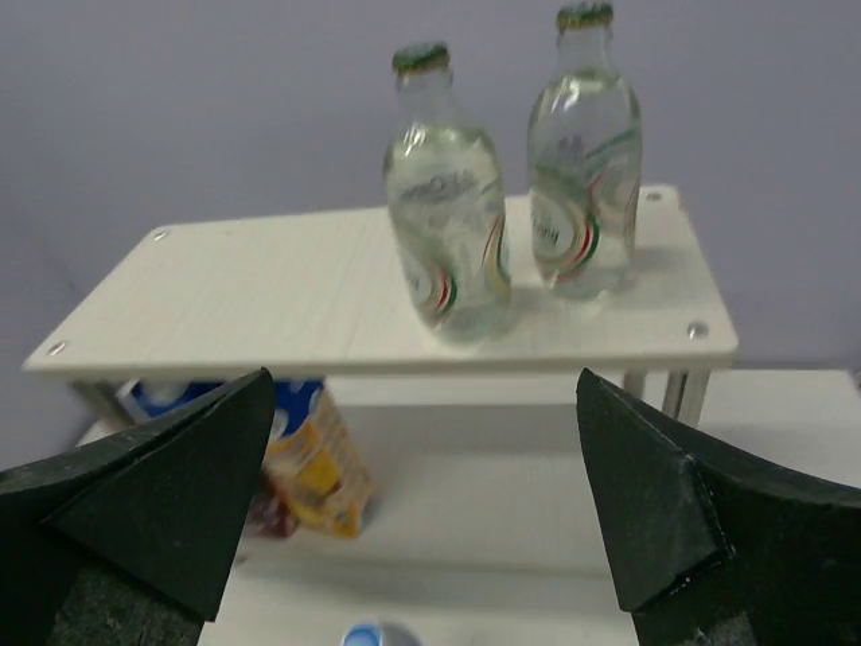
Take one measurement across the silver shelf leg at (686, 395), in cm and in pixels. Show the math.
Actual size ≈ 2.4 cm
Edges: (666, 391), (703, 399)
Apparent size = √((703 − 666)² + (399 − 391)²) = 38 px
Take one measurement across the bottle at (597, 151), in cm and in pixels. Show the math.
Actual size ≈ 6.3 cm
Edges: (528, 151), (641, 151)
Apparent size = 641 − 528 = 113 px
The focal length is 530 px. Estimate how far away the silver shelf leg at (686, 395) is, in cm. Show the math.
Depth = focal length × actual size ÷ apparent size = 530 × 2.4 ÷ 38 = 33.5 cm
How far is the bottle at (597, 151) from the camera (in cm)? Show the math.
Depth = focal length × actual size ÷ apparent size = 530 × 6.3 ÷ 113 = 29.5 cm
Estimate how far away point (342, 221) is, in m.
0.487
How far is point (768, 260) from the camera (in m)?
0.614
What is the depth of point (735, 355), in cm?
30.0
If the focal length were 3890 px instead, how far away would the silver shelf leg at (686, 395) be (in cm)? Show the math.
Depth = focal length × actual size ÷ apparent size = 3890 × 2.4 ÷ 38 = 245.7 cm
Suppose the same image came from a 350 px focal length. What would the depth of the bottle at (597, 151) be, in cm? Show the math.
Depth = focal length × actual size ÷ apparent size = 350 × 6.3 ÷ 113 = 19.5 cm
